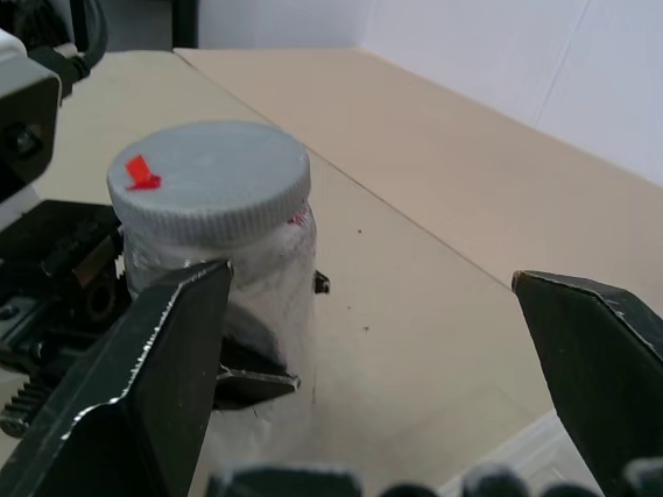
Input: Looking at this photo, what's the depth of the point at (x=174, y=257)? In centimetres, please.
Output: Approximately 11.4 cm
Input: Which lies at the greater depth: the point at (x=396, y=196) or the point at (x=143, y=353)?
Output: The point at (x=396, y=196)
Input: Find the distance between the point at (x=189, y=150) and the point at (x=446, y=270). In centimetres, please.
Output: Approximately 27.3 cm
Input: farther from camera: the point at (x=189, y=150) or the point at (x=446, y=270)?
Output: The point at (x=446, y=270)
Input: Give me the depth of the point at (x=403, y=240). In centimetres, please.
Output: Approximately 38.5 cm
Input: Distance of the point at (x=449, y=236) from the lens? In centimetres, please.
Output: Approximately 39.8 cm
Input: How far is the point at (x=403, y=240) located from the point at (x=449, y=236)? In centimetres, please.
Output: Approximately 4.4 cm
